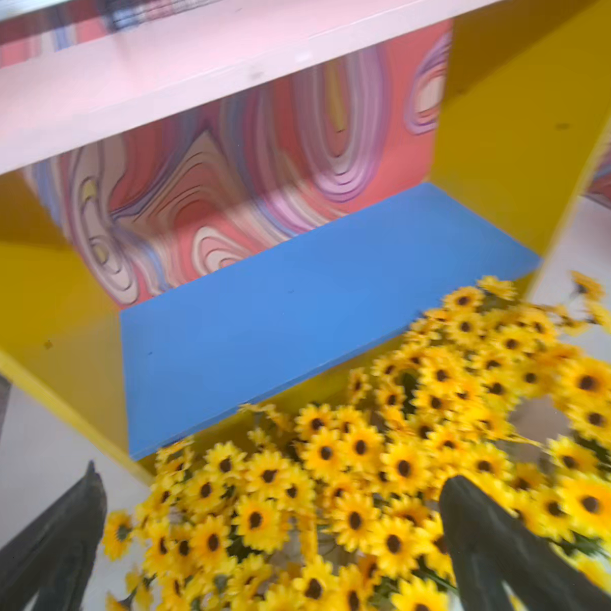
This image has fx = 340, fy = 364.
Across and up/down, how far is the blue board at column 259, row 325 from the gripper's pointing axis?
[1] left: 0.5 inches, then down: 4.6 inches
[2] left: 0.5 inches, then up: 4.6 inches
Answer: [1]
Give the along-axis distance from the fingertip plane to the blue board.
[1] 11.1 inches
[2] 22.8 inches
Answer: [1]
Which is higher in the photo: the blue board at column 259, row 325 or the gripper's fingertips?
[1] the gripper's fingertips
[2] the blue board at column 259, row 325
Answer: [2]
